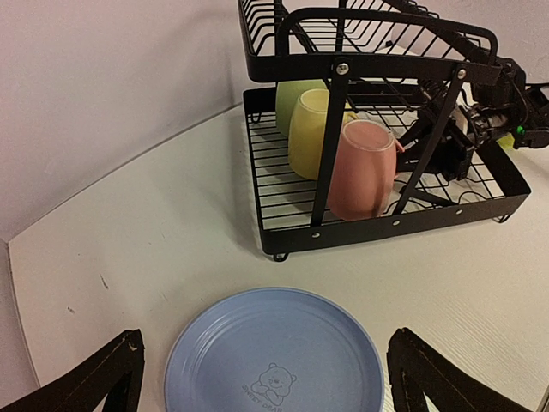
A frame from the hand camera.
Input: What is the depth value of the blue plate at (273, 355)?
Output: From the lens, the blue plate at (273, 355) is about 10.3 inches away.
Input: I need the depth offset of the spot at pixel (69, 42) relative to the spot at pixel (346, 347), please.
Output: How much farther the spot at pixel (69, 42) is than the spot at pixel (346, 347) from the camera: 1.6 inches.
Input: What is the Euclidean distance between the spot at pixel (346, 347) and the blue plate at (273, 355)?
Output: In the real scene, the spot at pixel (346, 347) and the blue plate at (273, 355) are separated by 2.9 inches, point to point.
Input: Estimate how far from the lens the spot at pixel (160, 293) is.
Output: Relative to the camera, the spot at pixel (160, 293) sits at a depth of 12.9 inches.
